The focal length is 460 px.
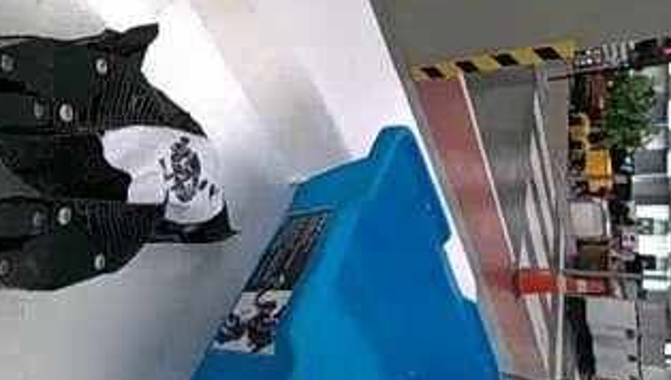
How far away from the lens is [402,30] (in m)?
2.41

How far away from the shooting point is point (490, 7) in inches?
85.93

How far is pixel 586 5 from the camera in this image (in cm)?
204.1

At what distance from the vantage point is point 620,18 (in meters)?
2.04

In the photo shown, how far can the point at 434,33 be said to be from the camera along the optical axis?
2.37 m

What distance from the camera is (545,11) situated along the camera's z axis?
6.955 ft

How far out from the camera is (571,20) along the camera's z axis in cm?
210.9

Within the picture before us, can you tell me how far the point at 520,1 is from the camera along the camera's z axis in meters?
2.12
